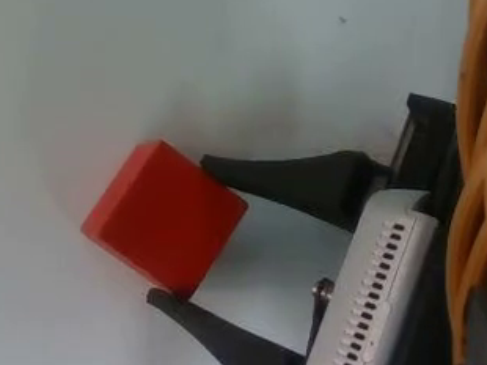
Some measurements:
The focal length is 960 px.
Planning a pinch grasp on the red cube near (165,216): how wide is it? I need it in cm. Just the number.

5.4

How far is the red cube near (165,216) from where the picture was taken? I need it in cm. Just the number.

39.4

